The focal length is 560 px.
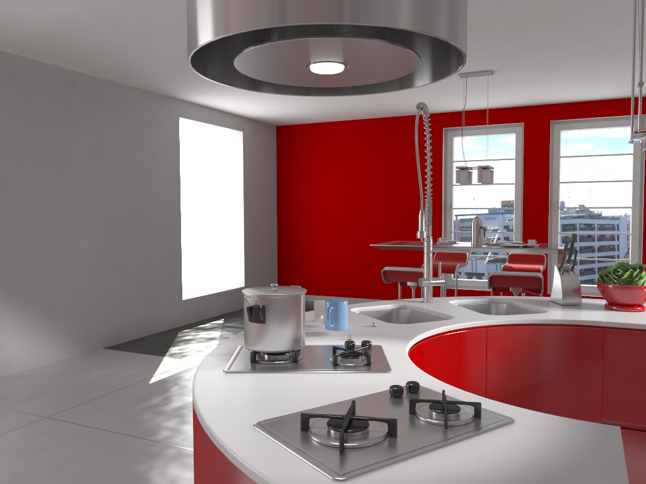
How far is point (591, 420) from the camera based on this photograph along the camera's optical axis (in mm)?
2220

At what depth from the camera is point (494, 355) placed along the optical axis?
2224 millimetres

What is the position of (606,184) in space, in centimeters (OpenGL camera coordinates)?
(336, 68, -663)

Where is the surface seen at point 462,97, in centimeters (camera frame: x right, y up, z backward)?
(158, 163, -631)

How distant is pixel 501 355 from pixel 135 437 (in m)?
2.19

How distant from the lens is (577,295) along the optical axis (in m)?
2.55

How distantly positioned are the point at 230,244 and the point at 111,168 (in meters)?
2.49

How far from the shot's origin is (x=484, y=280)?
7285 mm

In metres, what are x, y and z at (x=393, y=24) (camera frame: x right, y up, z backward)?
(0.13, 0.40, -1.03)

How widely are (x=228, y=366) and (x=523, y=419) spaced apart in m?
0.78

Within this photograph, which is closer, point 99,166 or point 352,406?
point 352,406

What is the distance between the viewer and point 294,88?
1631 millimetres

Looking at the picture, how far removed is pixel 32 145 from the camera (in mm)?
4695

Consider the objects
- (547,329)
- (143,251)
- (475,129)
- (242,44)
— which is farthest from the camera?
(475,129)

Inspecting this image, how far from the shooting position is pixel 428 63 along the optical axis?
1488 millimetres

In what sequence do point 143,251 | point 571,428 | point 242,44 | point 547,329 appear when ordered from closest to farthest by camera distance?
point 571,428 < point 242,44 < point 547,329 < point 143,251

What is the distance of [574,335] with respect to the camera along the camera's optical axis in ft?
7.30

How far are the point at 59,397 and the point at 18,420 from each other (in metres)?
0.45

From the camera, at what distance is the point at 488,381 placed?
7.29 feet

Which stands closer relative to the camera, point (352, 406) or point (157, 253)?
point (352, 406)

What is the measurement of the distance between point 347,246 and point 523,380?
5.73 meters

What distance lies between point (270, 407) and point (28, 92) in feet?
14.6

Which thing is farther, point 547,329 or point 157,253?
point 157,253
